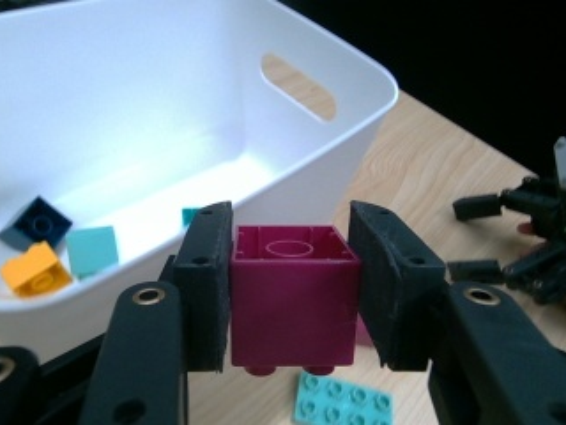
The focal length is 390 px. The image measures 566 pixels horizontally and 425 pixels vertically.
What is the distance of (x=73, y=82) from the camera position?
0.256 m

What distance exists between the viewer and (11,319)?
0.374ft

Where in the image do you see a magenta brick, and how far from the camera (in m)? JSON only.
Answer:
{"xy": [294, 294], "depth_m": 0.094}

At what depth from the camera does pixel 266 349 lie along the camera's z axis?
0.097m

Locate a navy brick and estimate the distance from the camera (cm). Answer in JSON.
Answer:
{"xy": [34, 220], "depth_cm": 25.9}

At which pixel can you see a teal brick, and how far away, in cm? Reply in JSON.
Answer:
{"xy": [91, 248], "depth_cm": 25.5}

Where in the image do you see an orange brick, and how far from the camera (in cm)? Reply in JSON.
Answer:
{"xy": [34, 270], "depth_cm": 23.1}

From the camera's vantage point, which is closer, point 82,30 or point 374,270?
point 374,270

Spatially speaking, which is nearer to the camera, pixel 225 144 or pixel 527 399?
pixel 527 399

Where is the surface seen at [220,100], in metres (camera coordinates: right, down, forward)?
(-0.060, -0.106, 0.359)

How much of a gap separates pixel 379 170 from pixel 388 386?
22.8 cm

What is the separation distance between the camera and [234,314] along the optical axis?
3.70 inches

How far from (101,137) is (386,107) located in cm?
22.0

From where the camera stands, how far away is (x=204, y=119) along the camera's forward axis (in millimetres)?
371

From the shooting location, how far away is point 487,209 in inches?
15.04

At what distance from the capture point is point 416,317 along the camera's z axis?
7.6 cm

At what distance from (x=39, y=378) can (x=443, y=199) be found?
16.50 inches

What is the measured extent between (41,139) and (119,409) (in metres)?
0.277

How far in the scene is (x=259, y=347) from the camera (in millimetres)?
97

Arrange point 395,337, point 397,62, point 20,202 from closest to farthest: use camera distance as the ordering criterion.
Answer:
point 395,337 < point 20,202 < point 397,62

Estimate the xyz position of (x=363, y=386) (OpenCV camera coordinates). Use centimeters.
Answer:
(5.3, 11.6, 25.9)
